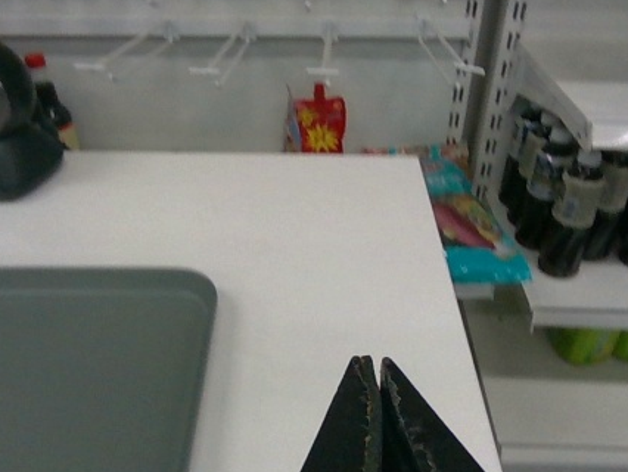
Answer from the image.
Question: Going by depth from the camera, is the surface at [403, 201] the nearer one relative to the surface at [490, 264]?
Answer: Yes.

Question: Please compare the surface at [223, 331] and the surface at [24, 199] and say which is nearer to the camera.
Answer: surface at [223, 331]

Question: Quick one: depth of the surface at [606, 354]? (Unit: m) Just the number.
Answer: 1.098

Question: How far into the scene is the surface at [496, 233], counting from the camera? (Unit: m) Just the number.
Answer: 0.863

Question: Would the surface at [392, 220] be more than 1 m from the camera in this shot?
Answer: No.

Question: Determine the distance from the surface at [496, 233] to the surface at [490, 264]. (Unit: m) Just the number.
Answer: 0.068

